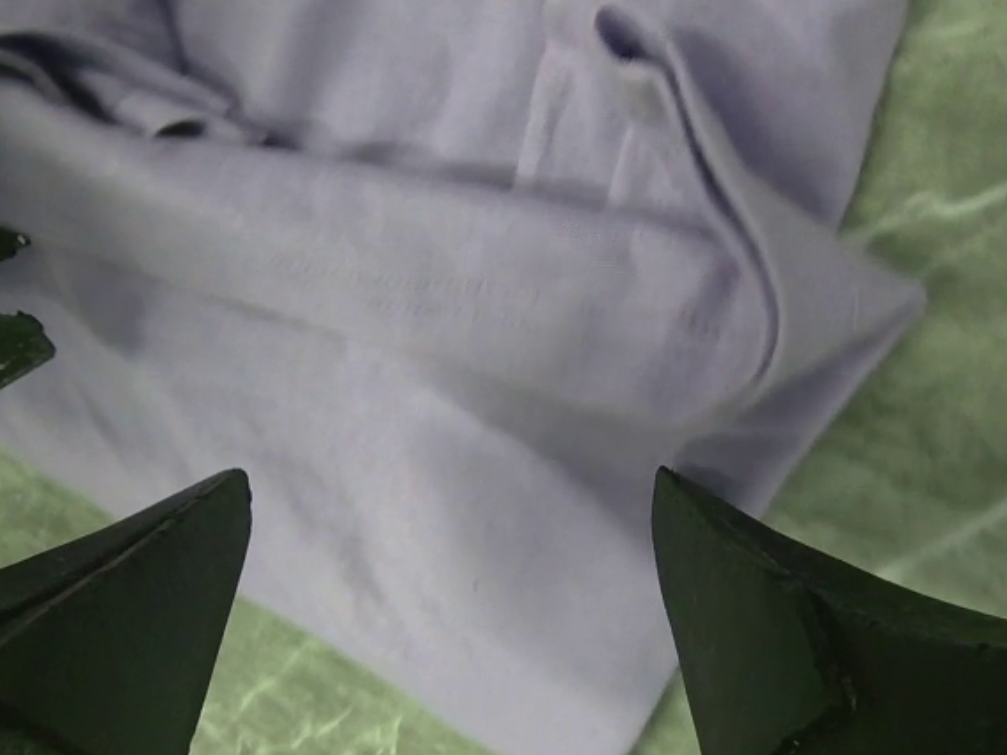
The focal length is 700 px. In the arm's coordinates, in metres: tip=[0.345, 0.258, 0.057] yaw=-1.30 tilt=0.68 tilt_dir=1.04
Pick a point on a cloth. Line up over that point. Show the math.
Cloth: at (423, 331)
Where the gripper would land: (512, 432)
Offset right in the picture: about -0.018 m
Offset up in the picture: about 0.027 m
Picture right, in the arm's axes = (cos(yaw), sin(yaw)) = (cos(-1.30), sin(-1.30)) = (0.267, -0.964)
Picture up, in the arm's axes = (-sin(yaw), cos(yaw)) = (0.964, 0.267)
Move = offset right * picture right + offset up * picture up = -0.018 * (0.267, -0.964) + 0.027 * (0.964, 0.267) = (0.021, 0.025) m
New position = tip + move = (0.345, 0.258) + (0.021, 0.025) = (0.366, 0.283) m
Length of the move = sqrt(0.021^2 + 0.025^2) = 0.033 m
Lined up already (within 0.02 m)? 0.033 >= 0.02, so no
